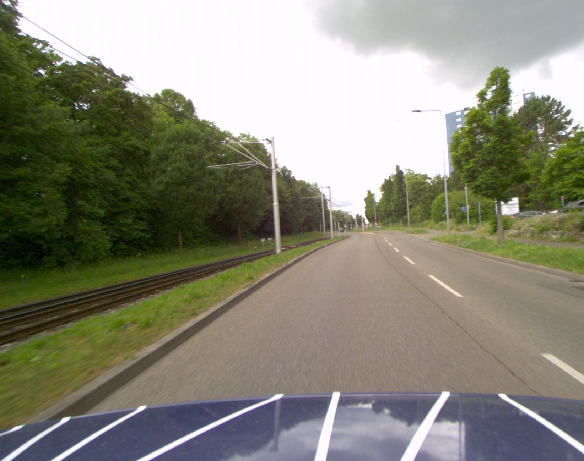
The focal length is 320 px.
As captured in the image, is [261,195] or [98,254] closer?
[98,254]

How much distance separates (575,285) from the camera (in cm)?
698

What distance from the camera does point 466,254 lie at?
1528 cm

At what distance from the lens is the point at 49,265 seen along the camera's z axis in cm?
1863

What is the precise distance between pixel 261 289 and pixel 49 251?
15547 mm

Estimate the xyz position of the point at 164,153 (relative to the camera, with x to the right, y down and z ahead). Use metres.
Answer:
(-8.69, -5.39, 24.31)

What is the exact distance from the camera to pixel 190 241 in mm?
33784

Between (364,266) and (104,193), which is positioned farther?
(104,193)

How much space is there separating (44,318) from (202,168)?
17997 mm

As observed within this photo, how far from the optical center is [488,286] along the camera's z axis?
25.4 ft

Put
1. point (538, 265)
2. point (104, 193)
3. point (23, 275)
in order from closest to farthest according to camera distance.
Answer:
point (538, 265)
point (23, 275)
point (104, 193)

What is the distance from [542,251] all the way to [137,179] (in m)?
25.5

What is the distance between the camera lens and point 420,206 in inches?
2486

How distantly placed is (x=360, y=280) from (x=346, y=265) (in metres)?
3.81

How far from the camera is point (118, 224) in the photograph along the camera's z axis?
24.3 m

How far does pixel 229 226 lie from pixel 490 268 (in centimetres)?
3701

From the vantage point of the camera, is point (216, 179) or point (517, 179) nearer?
point (517, 179)

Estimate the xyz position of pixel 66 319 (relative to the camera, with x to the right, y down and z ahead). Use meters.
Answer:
(-5.48, 2.21, 8.95)

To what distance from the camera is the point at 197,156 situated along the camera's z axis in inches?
973

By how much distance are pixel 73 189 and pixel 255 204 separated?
16.6 m

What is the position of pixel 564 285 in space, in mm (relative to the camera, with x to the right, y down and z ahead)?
(6774, 1376, 7120)

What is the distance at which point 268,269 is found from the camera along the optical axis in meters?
12.1

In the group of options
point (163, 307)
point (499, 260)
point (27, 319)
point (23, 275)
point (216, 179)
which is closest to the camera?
point (163, 307)
